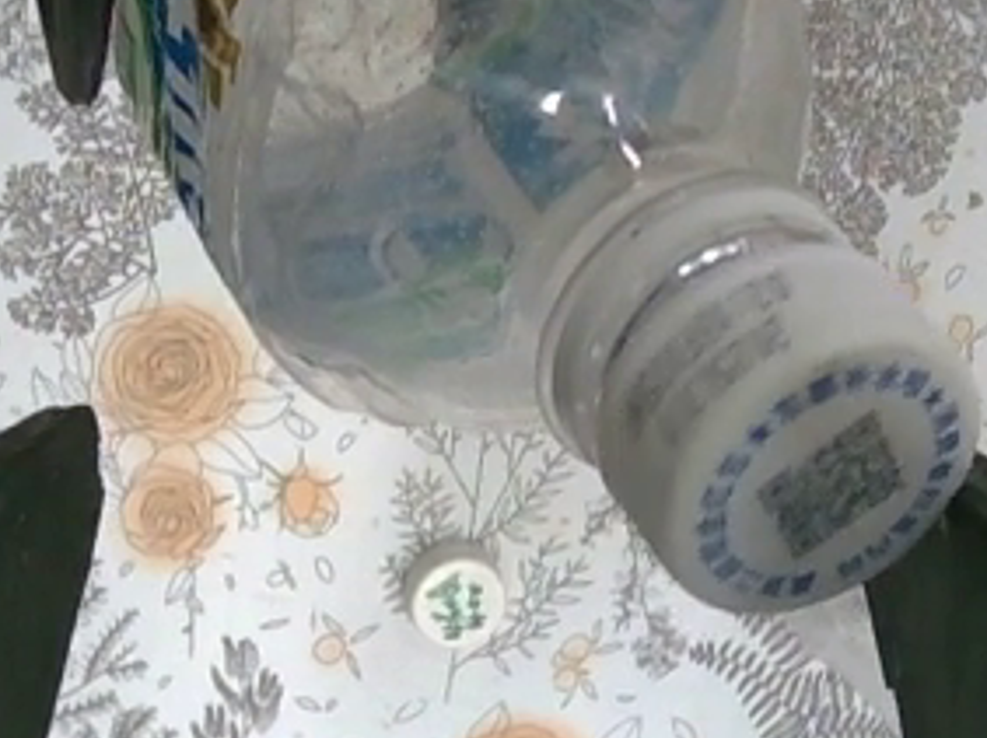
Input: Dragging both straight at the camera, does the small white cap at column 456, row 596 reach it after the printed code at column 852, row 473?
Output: Yes
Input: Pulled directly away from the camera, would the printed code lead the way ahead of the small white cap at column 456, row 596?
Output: No
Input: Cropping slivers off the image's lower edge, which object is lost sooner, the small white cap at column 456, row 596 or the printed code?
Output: The small white cap
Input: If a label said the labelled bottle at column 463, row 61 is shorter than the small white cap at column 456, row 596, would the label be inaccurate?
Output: Yes
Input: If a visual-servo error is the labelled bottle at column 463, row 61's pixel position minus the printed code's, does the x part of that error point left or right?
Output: Left
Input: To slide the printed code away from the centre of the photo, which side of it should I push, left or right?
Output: Left
